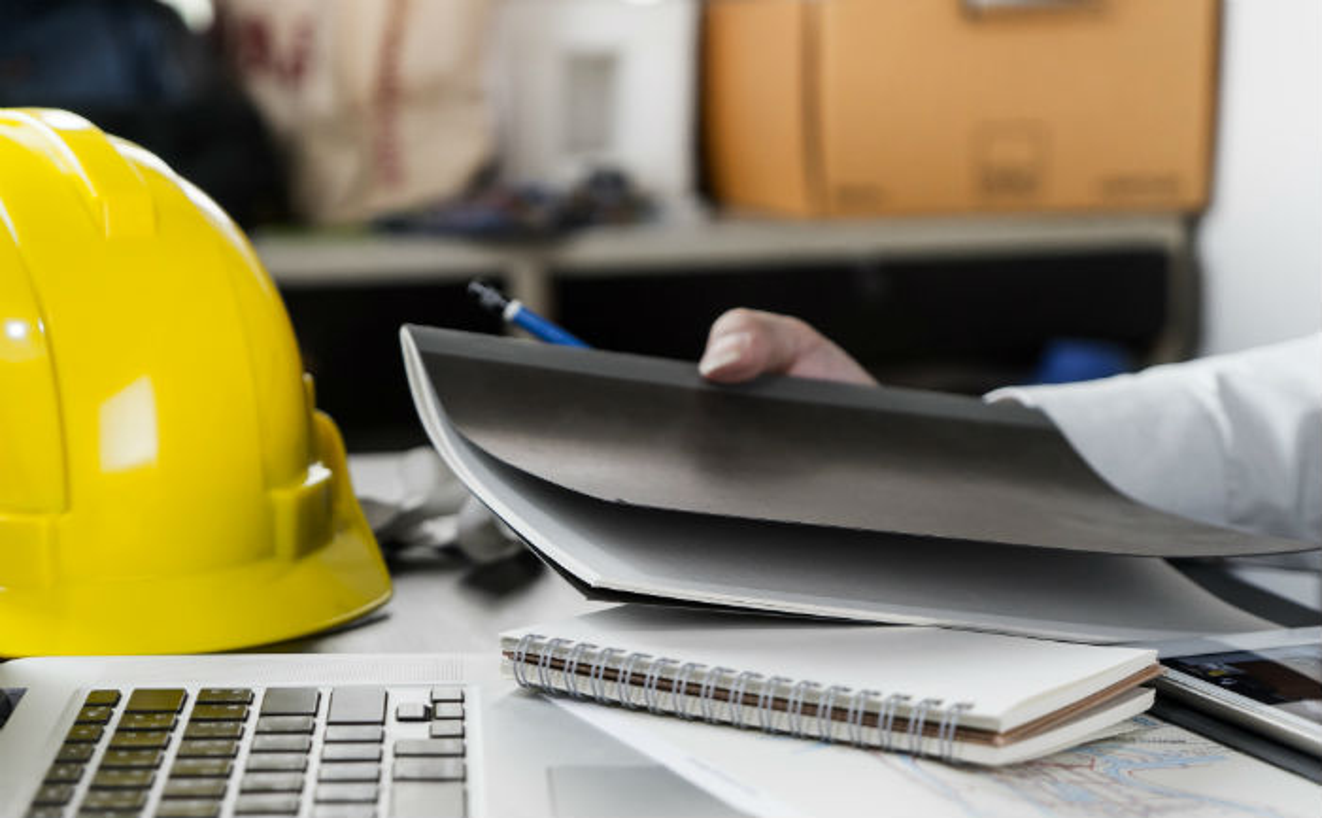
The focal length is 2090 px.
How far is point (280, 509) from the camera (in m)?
0.710
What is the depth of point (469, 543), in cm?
79.3
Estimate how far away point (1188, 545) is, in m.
0.650
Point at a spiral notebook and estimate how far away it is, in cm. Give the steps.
Pixel: (841, 679)
Opposite edges: (501, 650), (1147, 707)
Span in the image = √((1147 - 501)² + (707 - 650)²) = 649 px
Physical span ≈ 18.4 cm
Distance = focal length × physical span / span in the image = 2090 × 18.4 / 649 = 59.3 cm
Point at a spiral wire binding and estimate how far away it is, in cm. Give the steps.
Pixel: (735, 694)
Opposite edges: (512, 656), (954, 732)
Span in the image = √((954 - 512)² + (732 - 656)²) = 448 px
Physical span ≈ 12.5 cm
Distance = focal length × physical span / span in the image = 2090 × 12.5 / 448 = 58.3 cm
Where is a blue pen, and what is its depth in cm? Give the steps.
Pixel: (522, 316)
Opposite edges: (469, 286), (586, 346)
Span in the image = √((586 - 469)² + (346 - 286)²) = 131 px
Physical span ≈ 5.0 cm
Distance = focal length × physical span / span in the image = 2090 × 5.0 / 131 = 79.8 cm
